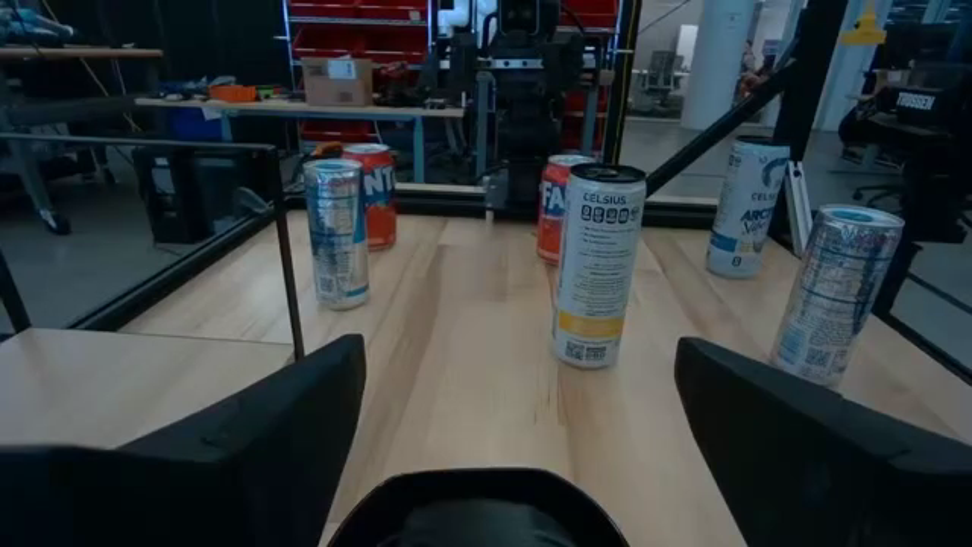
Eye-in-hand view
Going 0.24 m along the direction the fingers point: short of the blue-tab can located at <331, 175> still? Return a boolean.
True

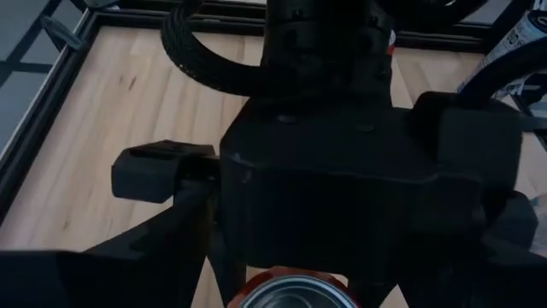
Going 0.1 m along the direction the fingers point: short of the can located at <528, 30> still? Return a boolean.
True

